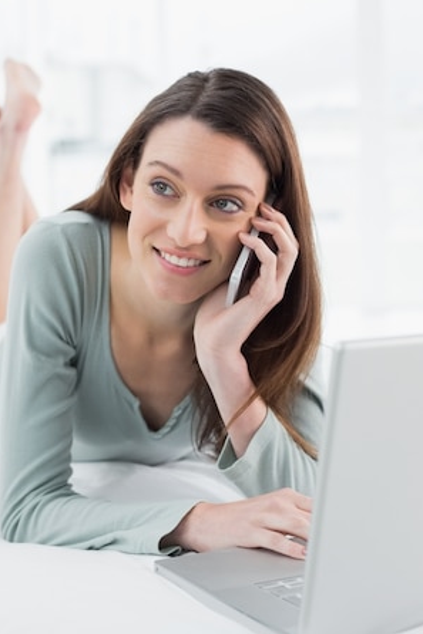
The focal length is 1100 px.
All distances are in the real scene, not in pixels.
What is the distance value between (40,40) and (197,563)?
6615 millimetres

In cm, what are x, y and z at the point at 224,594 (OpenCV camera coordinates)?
(1, 31, 122)

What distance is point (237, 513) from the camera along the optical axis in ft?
4.57

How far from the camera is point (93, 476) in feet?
6.06

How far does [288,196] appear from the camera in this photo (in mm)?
1645

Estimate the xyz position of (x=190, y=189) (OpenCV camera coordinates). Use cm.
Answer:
(-3, -18, 153)

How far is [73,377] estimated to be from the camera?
1.64 metres

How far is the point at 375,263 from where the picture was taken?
6971mm

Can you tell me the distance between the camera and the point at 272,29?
7489mm

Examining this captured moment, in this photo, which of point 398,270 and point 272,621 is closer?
point 272,621

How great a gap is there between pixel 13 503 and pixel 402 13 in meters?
6.13

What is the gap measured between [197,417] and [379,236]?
526 cm

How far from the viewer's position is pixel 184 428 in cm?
187

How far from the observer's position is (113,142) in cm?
777

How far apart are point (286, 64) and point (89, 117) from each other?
146 cm

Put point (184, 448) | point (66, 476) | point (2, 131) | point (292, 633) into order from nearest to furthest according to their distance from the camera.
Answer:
point (292, 633) < point (66, 476) < point (184, 448) < point (2, 131)

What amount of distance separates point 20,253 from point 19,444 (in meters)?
0.29

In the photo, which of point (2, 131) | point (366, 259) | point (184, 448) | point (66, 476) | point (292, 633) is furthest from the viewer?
point (366, 259)

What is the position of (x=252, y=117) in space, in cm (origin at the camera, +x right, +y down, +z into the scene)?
(6, -28, 156)

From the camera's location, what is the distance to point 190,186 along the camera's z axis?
1527mm

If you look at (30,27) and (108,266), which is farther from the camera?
(30,27)

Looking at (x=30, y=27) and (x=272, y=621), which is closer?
(x=272, y=621)

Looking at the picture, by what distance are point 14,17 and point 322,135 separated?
7.15 ft
